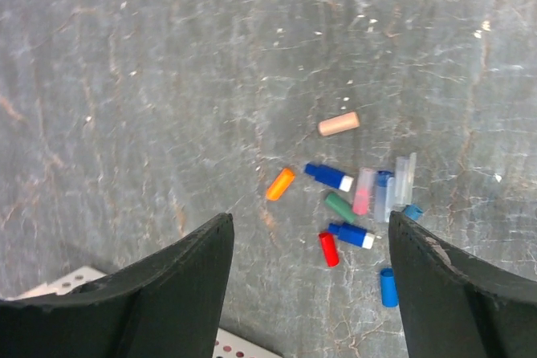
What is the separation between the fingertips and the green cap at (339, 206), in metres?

0.150 m

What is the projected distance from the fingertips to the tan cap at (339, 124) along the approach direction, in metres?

0.128 m

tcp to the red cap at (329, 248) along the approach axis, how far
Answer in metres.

0.067 m

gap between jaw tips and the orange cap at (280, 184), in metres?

0.161 m

